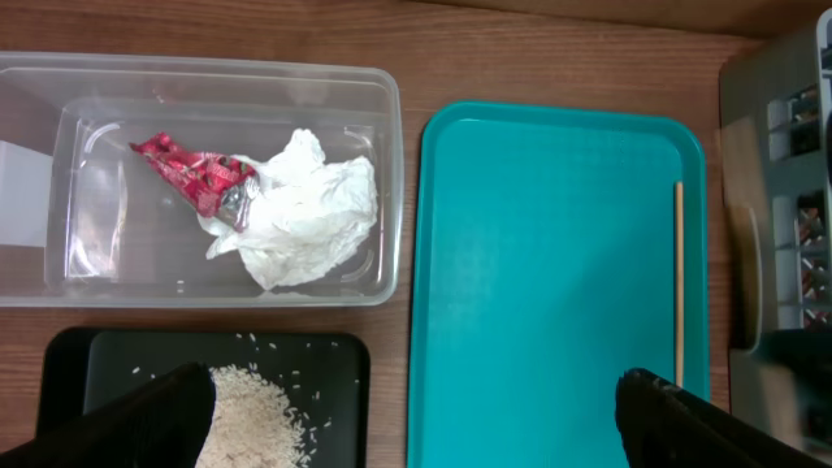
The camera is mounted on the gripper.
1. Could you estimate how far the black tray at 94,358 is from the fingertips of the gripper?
423 millimeters
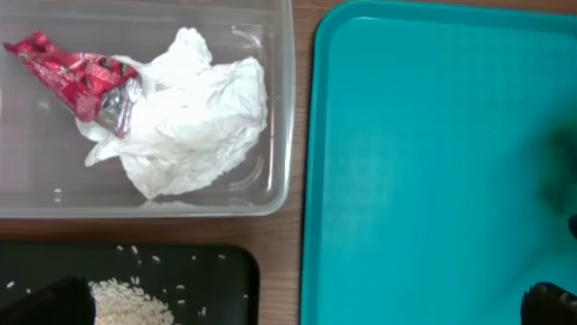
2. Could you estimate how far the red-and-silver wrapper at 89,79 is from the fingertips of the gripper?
328 millimeters
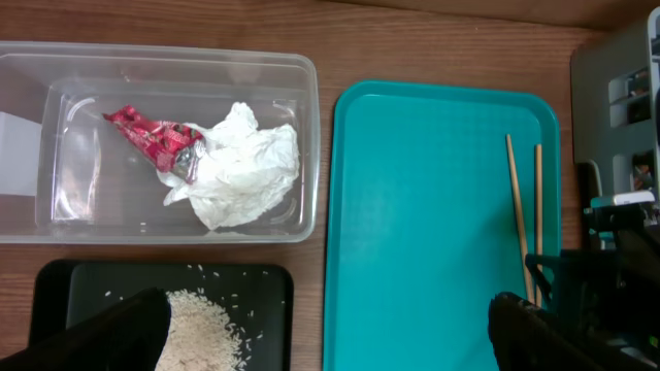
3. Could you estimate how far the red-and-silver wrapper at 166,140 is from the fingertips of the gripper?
328 millimeters
